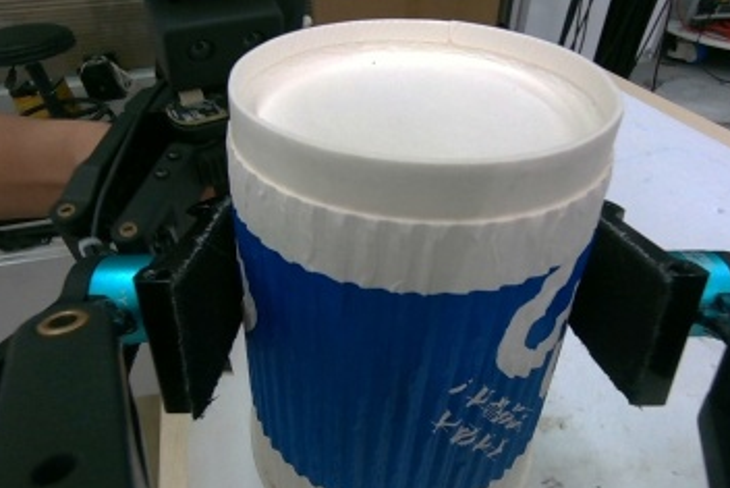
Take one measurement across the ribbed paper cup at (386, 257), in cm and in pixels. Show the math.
Real size ~ 5.9 cm
Opposite edges: (239, 257), (585, 257)
Size in the image = 585 - 239 = 346 px
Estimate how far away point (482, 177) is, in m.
0.057
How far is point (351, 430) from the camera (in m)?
0.081
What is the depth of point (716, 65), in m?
2.349
